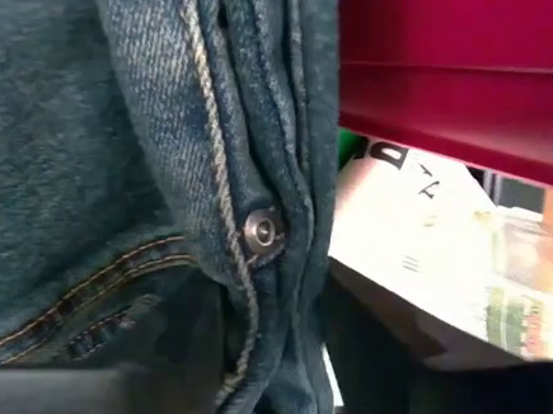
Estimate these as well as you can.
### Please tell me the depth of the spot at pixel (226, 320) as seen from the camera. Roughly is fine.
90 mm.

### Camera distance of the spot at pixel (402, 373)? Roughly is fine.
About 65 mm from the camera.

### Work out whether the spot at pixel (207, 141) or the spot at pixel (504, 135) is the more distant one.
That would be the spot at pixel (504, 135).

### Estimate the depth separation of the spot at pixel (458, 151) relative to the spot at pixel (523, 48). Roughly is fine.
Around 32 mm, I think.

